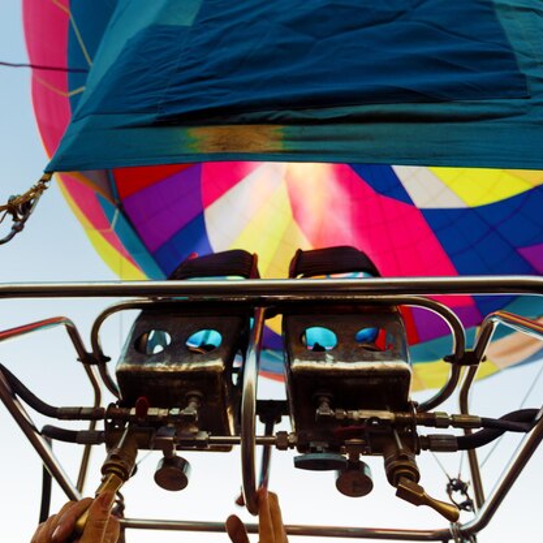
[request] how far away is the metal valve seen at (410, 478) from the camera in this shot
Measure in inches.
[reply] 62.0 inches.
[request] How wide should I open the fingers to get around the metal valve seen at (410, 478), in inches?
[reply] 2.2 inches.
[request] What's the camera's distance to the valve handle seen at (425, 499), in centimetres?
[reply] 149.5 centimetres.
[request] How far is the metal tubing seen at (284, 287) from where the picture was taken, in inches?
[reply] 60.3 inches.
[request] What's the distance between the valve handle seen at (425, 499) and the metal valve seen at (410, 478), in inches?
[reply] 3.3 inches.
